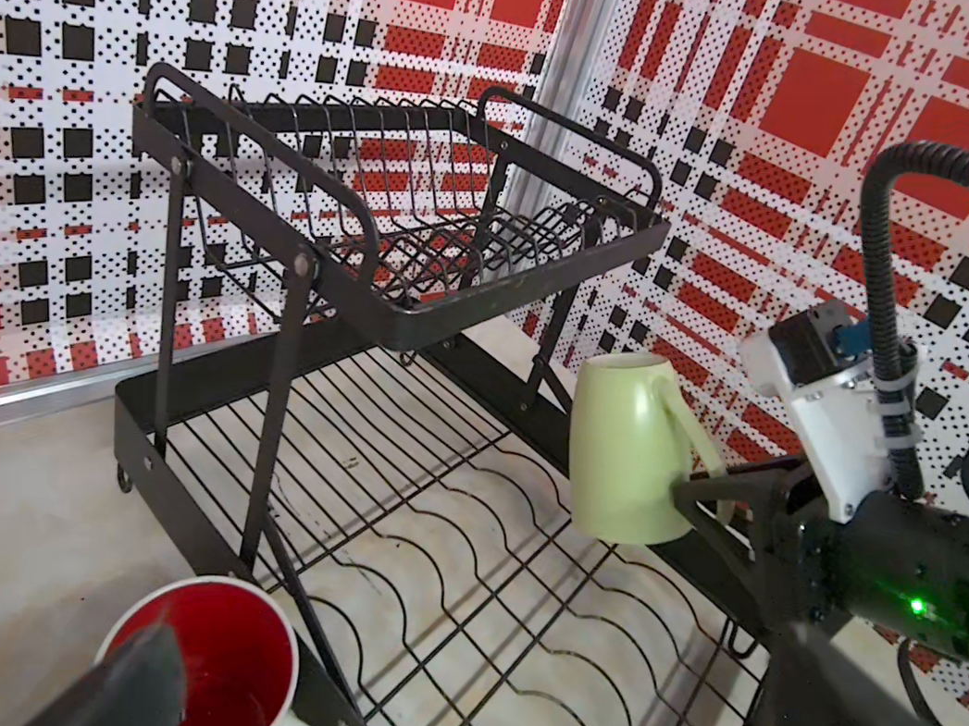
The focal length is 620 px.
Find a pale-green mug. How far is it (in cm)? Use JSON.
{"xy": [640, 436], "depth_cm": 39.1}
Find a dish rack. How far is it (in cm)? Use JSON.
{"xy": [529, 686], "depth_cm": 39.3}
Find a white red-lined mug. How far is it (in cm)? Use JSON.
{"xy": [233, 713], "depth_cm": 32.4}
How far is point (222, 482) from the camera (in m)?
0.453
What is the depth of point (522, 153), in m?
0.485
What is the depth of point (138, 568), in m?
0.385
